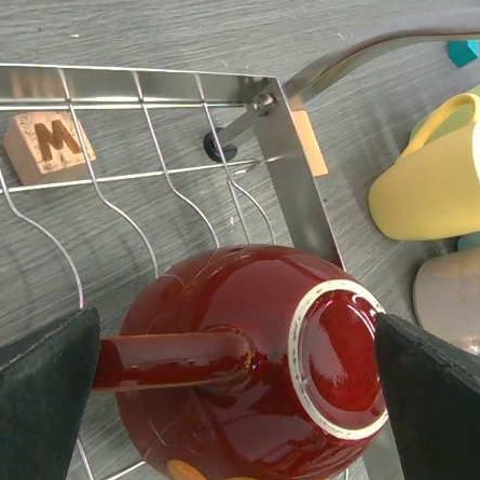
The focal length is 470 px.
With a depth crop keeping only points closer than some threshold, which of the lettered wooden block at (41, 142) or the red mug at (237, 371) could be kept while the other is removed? the red mug
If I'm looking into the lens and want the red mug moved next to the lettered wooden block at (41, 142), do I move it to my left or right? right
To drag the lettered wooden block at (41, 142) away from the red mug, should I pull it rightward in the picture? no
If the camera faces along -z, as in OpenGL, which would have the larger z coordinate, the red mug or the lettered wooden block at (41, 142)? the red mug
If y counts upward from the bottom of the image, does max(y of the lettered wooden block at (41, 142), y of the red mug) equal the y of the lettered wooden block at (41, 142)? yes
